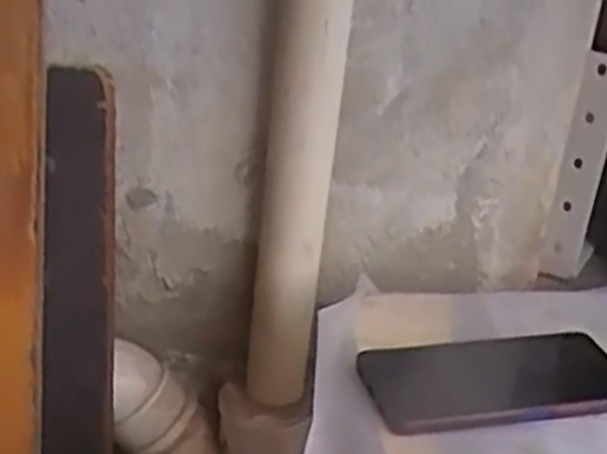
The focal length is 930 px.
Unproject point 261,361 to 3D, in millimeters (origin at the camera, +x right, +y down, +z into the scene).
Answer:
(-34, 110, 756)

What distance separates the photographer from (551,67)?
0.687m

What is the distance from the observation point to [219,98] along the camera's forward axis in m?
0.709

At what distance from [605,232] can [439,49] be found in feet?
0.809

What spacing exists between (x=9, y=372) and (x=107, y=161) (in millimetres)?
178

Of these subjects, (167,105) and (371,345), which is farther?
(167,105)

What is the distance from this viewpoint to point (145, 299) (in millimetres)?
789

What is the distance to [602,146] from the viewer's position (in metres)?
0.747

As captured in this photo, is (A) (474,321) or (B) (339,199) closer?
(A) (474,321)

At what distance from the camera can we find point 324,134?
27.35 inches

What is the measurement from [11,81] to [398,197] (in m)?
0.300

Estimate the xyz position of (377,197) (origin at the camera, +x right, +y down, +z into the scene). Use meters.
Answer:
(0.057, -0.023, 0.733)

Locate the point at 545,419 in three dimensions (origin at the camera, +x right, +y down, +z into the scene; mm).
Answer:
(141, 112, 544)

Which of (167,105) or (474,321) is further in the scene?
(167,105)

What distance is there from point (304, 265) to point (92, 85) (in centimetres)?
20.5

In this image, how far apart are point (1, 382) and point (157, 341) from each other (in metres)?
0.148

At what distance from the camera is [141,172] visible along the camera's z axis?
0.732 metres

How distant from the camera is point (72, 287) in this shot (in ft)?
2.225

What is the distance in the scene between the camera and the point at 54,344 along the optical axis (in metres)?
0.693

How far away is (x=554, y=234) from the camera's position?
773 mm
